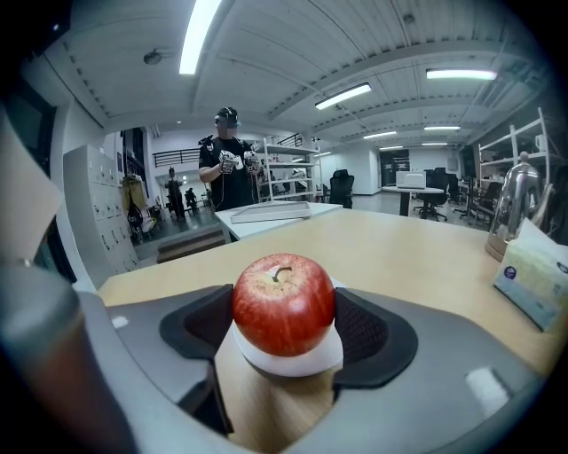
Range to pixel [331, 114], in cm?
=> 317.8
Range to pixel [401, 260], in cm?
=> 20.2
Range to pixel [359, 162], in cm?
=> 486.7
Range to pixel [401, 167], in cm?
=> 439.0
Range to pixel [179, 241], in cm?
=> 217.3
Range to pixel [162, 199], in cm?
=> 551.8
